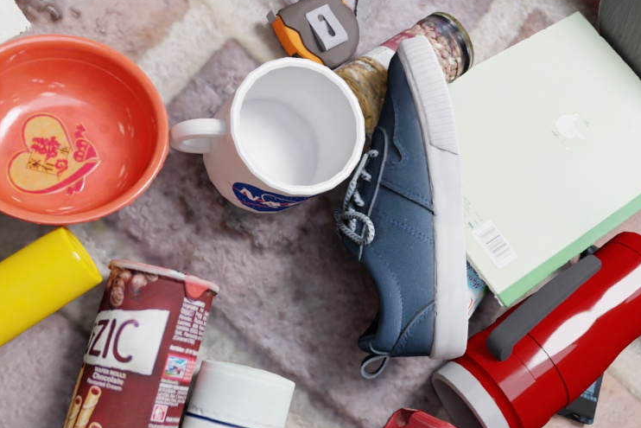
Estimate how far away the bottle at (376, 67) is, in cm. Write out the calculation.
Edges: (356, 99), (468, 34)
Real size across the line of sight ≈ 10.1 cm
Size in pixels = sqrt((468 - 356)^2 + (99 - 34)^2) = 129 px
Focal length ≈ 790 px
Depth = focal length * real size / size in pixels = 790 * 10.1 / 129 = 61.9 cm
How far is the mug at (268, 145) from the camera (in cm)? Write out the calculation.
Edges: (213, 185), (350, 90)
Real size across the line of sight ≈ 11.5 cm
Size in pixels = sqrt((350 - 213)^2 + (185 - 90)^2) = 167 px
Depth = focal length * real size / size in pixels = 790 * 11.5 / 167 = 54.4 cm
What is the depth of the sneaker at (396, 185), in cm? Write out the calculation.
Edges: (400, 40), (422, 356)
Real size across the line of sight ≈ 22.3 cm
Size in pixels = sqrt((422 - 400)^2 + (356 - 40)^2) = 317 px
Depth = focal length * real size / size in pixels = 790 * 22.3 / 317 = 55.6 cm
